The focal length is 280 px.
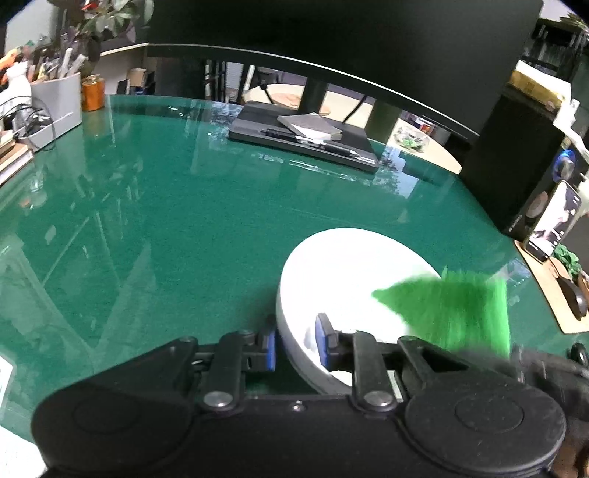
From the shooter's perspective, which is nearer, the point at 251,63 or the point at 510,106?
the point at 251,63

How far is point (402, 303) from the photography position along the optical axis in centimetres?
16.2

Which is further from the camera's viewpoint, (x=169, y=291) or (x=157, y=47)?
(x=157, y=47)

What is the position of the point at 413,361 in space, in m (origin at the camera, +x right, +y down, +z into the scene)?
(0.036, 0.034, 0.075)

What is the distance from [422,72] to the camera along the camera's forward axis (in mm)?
286

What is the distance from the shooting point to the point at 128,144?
280 millimetres

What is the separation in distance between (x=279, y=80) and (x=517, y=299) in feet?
9.878

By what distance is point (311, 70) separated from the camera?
0.986 ft

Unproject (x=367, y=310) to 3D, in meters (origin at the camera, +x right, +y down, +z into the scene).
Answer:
(0.044, 0.035, 0.168)

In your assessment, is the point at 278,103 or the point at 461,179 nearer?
the point at 461,179

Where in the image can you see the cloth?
[453, 309]

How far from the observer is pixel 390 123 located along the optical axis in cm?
59.6

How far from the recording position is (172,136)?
313 mm

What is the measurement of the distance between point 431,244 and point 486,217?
0.779 feet

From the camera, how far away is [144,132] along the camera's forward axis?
30.8cm

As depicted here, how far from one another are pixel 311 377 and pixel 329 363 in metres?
0.014

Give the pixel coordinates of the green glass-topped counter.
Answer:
[166, 221]

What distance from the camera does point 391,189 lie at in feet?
1.177

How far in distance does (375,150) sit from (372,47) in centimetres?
20.6
